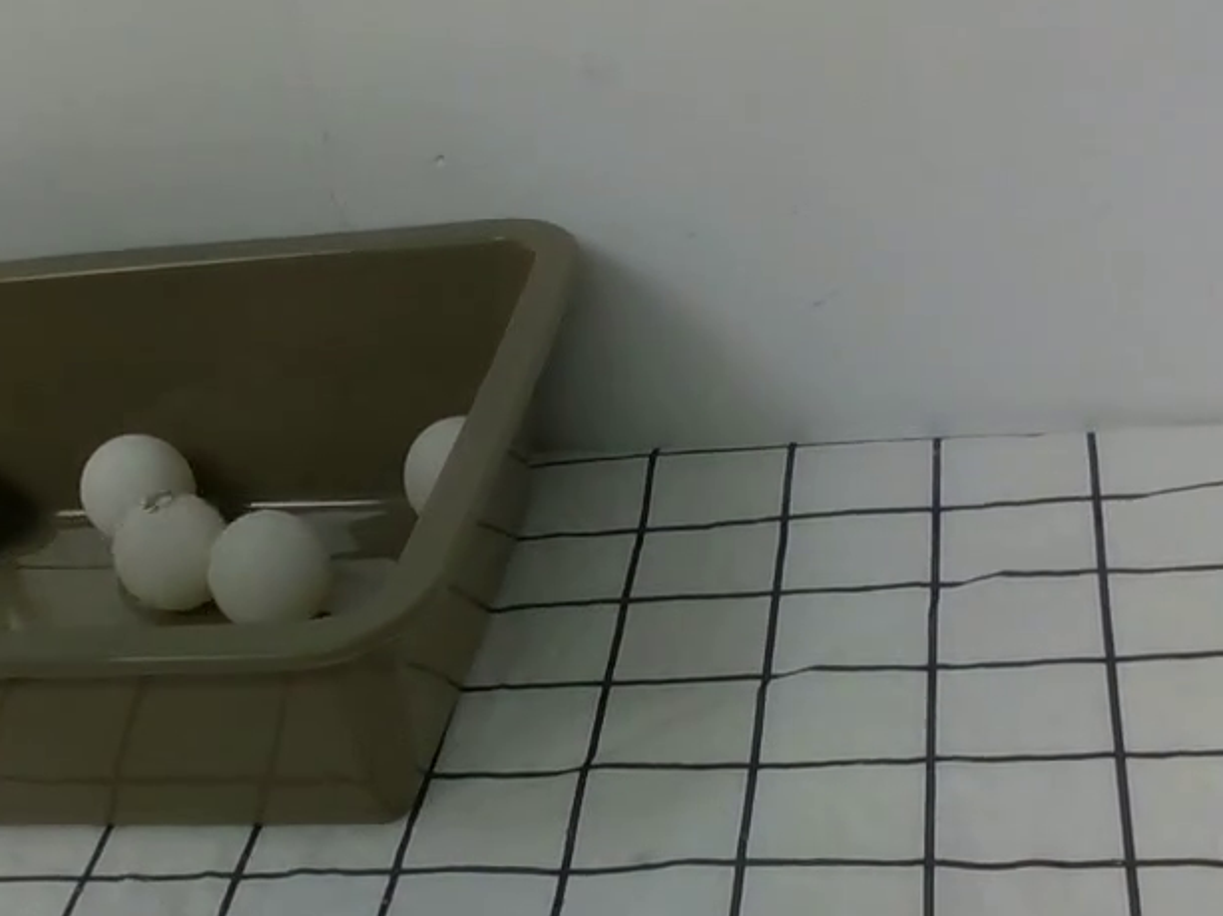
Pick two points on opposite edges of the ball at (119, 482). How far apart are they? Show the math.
Physical size ≈ 3.7 cm
Opposite edges: (83, 503), (175, 452)
Size in pixels = √((175 - 83)² + (503 - 452)²) = 105 px
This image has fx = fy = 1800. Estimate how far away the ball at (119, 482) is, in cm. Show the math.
Distance = focal length × physical size / size in pixels = 1800 × 3.7 / 105 = 63.4 cm
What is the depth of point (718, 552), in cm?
58.5
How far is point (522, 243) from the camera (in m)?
0.57
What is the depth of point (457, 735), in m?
0.54
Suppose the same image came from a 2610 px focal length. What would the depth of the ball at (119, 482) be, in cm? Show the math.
Distance = focal length × physical size / size in pixels = 2610 × 3.7 / 105 = 92.0 cm
